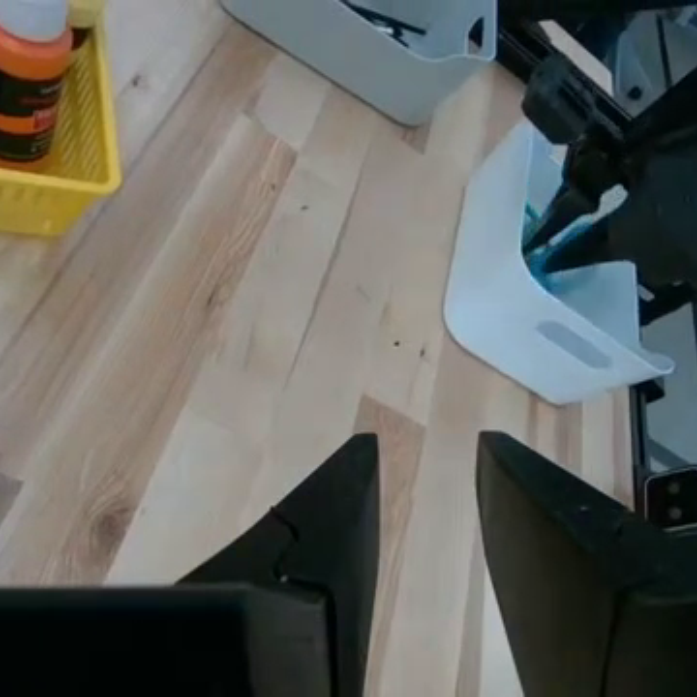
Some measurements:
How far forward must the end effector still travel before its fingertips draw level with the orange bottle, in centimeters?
About 16.7 cm.
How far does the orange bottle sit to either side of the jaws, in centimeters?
15.0 cm to the left.
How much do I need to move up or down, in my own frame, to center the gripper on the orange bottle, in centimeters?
7.7 cm up.
